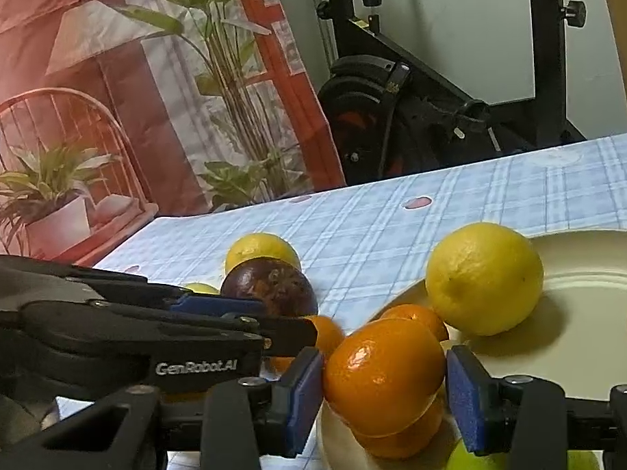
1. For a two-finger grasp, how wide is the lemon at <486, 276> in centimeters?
5.6cm
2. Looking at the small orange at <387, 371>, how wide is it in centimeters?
3.4cm
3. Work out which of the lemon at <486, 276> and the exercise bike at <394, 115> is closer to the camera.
The lemon
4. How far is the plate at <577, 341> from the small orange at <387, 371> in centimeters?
13.4cm
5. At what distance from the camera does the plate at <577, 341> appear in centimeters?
22.6cm
